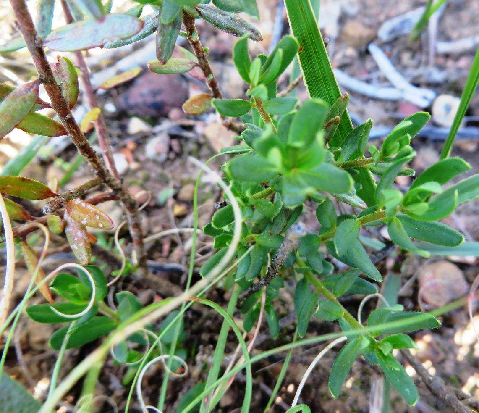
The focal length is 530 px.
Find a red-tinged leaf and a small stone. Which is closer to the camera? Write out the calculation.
Red-tinged leaf: at (93, 32), depth ≈ 12.3 cm
Small stone: at (441, 284), depth ≈ 20.8 cm
Depths: 12.3 < 20.8
Closer to the camera: red-tinged leaf
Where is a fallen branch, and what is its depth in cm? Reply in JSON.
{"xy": [278, 258], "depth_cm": 15.3}
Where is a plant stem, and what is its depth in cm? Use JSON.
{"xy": [206, 67], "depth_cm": 15.9}
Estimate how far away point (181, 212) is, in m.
0.242
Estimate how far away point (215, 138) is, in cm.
25.3
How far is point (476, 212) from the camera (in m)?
0.225
